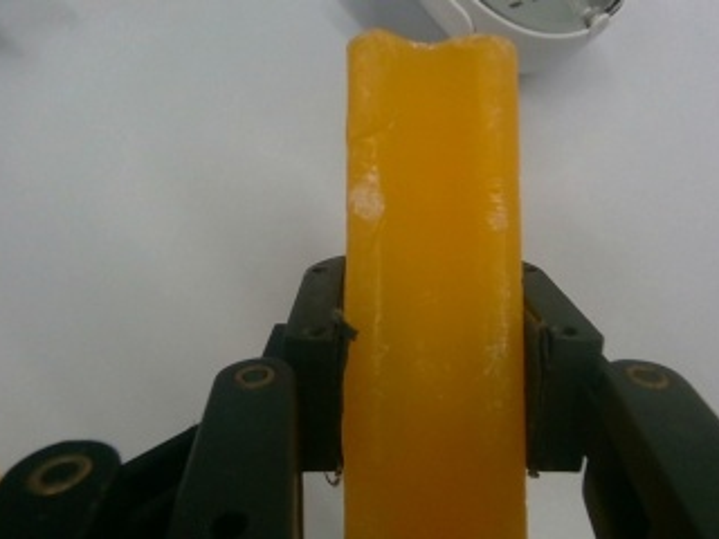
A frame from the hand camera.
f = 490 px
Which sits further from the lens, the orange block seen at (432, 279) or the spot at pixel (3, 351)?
The spot at pixel (3, 351).
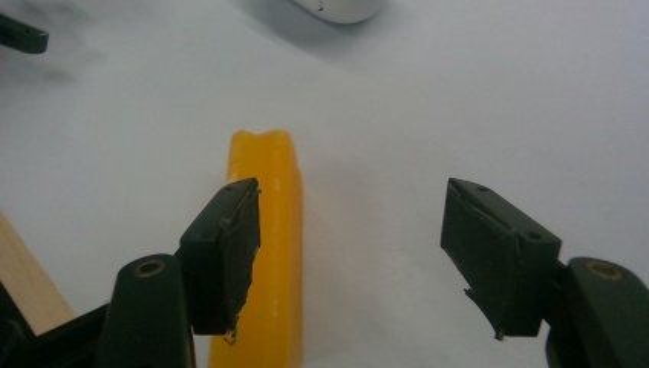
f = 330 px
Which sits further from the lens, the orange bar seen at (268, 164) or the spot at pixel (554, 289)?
The orange bar seen at (268, 164).
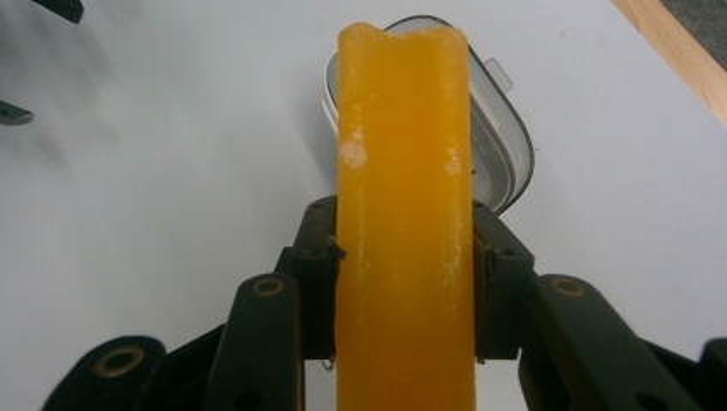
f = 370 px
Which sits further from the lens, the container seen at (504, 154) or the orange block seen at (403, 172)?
The container.
